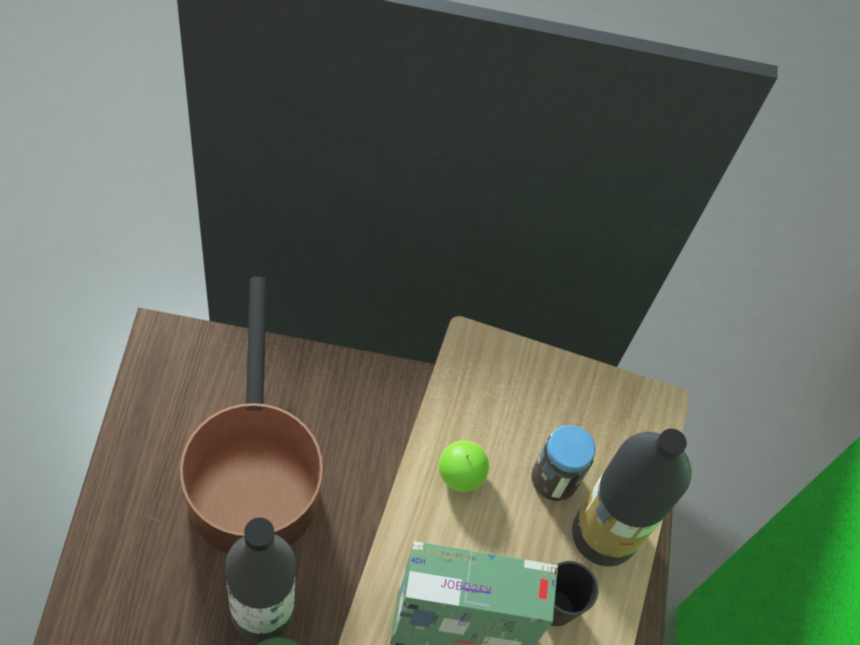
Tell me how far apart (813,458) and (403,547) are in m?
1.40

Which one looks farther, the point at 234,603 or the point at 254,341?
the point at 254,341

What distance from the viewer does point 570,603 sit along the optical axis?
5.084 feet

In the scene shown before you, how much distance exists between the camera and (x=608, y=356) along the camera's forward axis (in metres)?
2.27

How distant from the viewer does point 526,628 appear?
1366 mm

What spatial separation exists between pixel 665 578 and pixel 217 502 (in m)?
0.58

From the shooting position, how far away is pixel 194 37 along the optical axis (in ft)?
5.48

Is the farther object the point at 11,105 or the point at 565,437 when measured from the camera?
the point at 11,105

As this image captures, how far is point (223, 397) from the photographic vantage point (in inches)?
64.39

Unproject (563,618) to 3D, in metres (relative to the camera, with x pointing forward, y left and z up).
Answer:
(1.483, -0.160, -0.354)

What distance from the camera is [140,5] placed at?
3.04 meters

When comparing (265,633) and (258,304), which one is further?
(258,304)

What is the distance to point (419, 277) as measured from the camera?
212.7cm

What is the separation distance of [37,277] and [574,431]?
1.54 m

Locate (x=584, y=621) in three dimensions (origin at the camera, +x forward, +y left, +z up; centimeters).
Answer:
(154.5, -19.2, -37.2)

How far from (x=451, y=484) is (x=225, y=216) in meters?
0.71

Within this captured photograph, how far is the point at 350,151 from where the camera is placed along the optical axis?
184.0cm
